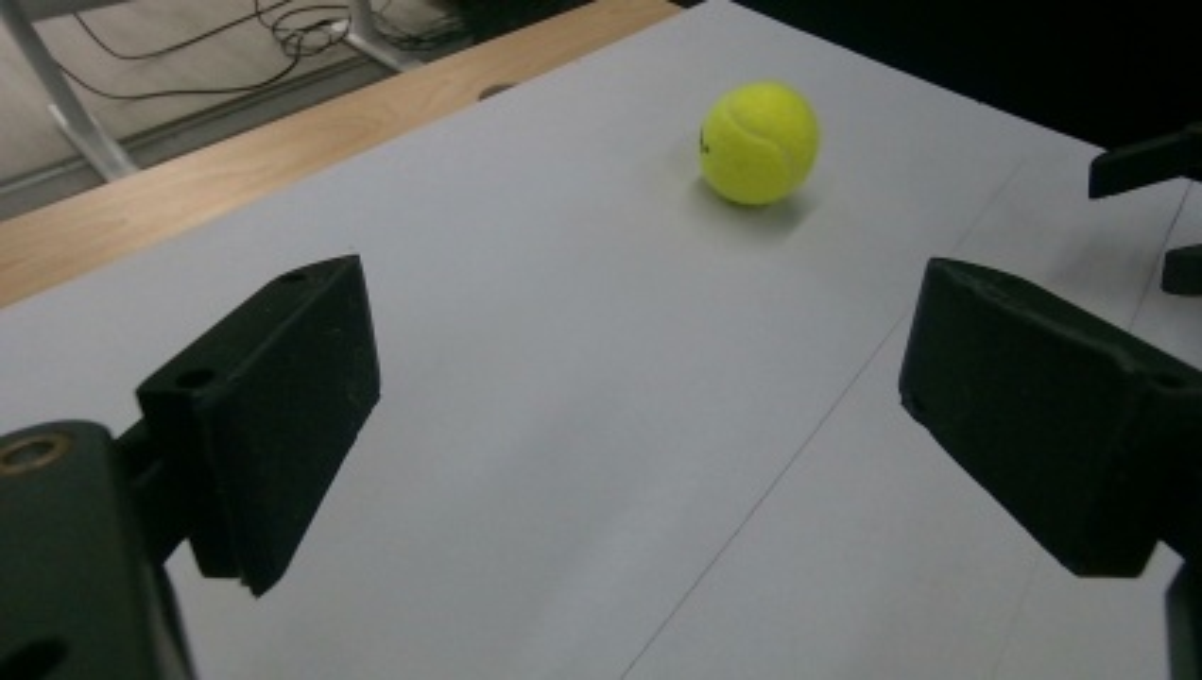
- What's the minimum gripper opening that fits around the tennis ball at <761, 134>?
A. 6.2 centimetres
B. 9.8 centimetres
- A.
